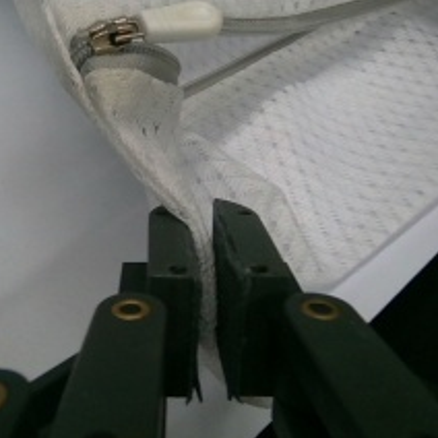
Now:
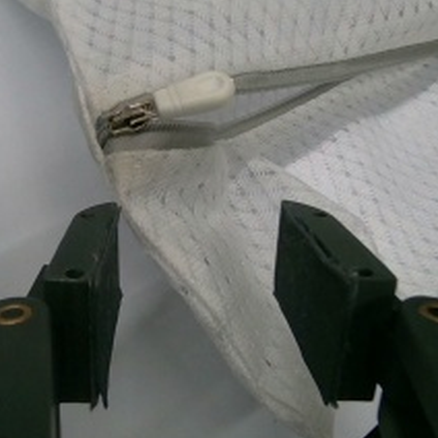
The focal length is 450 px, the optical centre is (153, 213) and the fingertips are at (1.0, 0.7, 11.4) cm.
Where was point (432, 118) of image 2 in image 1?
[362, 86]
